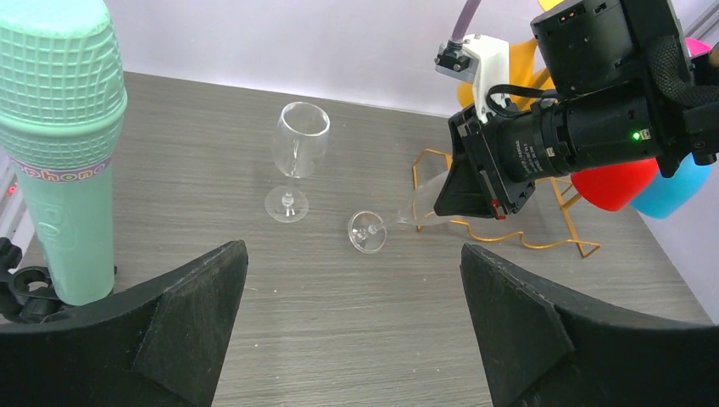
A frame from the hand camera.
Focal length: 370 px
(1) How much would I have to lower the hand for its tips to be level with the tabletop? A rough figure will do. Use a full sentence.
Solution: To bring its tips level with the tabletop, the hand must descend 14 inches.
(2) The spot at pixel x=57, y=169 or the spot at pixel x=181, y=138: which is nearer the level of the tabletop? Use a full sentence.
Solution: Of the spot at pixel x=57, y=169 and the spot at pixel x=181, y=138, the spot at pixel x=181, y=138 is lower.
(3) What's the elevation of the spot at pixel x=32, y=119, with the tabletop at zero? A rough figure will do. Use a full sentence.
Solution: Measured up from the tabletop, the spot at pixel x=32, y=119 is at 14 inches.
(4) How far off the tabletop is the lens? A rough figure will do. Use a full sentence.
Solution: The lens's height over the tabletop is 19 inches.
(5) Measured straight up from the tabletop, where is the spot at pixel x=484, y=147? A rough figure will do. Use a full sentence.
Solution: The spot at pixel x=484, y=147 is 12 inches above the tabletop.
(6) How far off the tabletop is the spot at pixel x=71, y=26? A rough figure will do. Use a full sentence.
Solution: The spot at pixel x=71, y=26 is 15 inches above the tabletop.
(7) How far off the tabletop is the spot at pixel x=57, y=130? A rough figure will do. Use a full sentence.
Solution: Relative to the tabletop, the height of the spot at pixel x=57, y=130 is 14 inches.
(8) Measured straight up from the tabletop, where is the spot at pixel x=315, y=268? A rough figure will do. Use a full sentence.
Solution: Relative to the tabletop, the height of the spot at pixel x=315, y=268 is 0 inches.
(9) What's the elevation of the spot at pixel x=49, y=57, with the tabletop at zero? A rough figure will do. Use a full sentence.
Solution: The spot at pixel x=49, y=57 is 15 inches above the tabletop.
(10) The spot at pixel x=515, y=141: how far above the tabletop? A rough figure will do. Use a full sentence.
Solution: The spot at pixel x=515, y=141 is 12 inches above the tabletop.
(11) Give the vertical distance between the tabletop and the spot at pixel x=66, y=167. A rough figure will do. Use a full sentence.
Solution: Measured up from the tabletop, the spot at pixel x=66, y=167 is at 13 inches.
